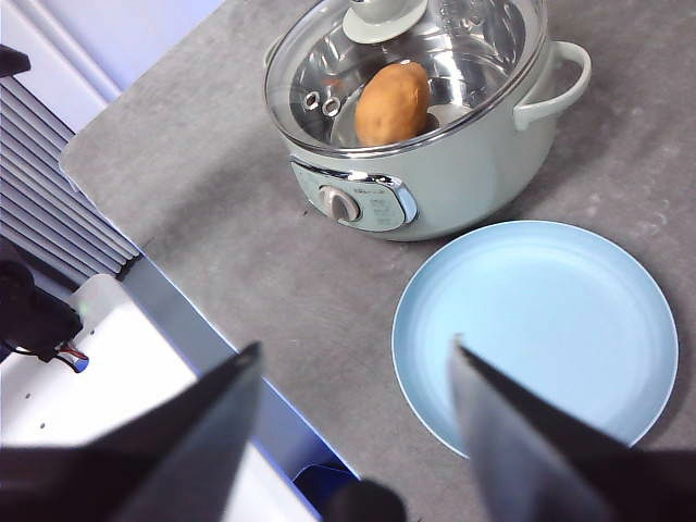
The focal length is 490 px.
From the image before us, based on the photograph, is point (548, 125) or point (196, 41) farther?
point (196, 41)

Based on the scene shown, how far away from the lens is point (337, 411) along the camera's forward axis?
0.411 metres

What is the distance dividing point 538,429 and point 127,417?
472 millimetres

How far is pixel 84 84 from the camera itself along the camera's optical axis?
1.303 m

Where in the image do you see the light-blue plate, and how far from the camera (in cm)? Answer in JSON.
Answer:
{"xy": [538, 327], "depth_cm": 38.5}

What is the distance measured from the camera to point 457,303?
0.417m

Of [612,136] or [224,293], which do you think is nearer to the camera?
[612,136]

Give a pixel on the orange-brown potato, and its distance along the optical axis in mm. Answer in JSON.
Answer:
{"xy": [392, 102], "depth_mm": 429}

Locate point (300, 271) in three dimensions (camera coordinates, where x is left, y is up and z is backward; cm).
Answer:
(5.7, -1.2, -49.8)

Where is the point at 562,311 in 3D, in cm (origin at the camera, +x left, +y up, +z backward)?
(-16.1, -4.1, -38.6)

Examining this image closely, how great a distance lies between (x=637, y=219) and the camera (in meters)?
0.408

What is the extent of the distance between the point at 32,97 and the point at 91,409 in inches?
44.26

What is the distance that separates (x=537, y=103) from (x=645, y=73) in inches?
8.32

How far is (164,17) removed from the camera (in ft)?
4.241

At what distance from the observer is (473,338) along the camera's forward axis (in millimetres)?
398

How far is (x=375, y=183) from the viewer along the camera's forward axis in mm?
374

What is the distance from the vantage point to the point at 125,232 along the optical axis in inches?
24.40

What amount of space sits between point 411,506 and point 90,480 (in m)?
0.341

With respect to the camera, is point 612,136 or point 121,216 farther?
point 121,216
